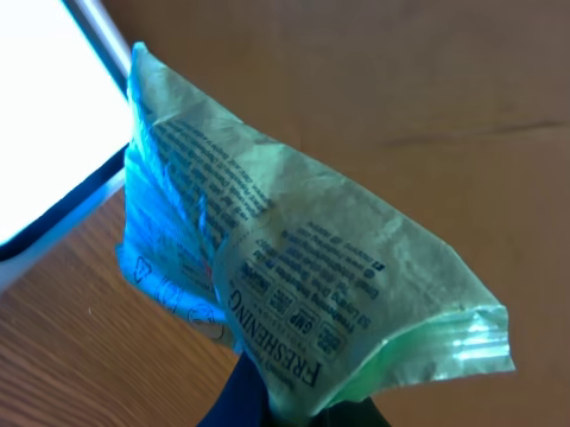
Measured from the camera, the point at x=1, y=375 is 0.19 meters away.
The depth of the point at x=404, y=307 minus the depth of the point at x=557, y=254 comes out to -0.17 meters.
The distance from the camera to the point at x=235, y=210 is 0.09 meters.
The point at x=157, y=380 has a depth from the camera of 0.28 meters.
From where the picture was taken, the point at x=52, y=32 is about 0.13 meters away.
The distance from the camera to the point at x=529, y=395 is 0.36 meters.
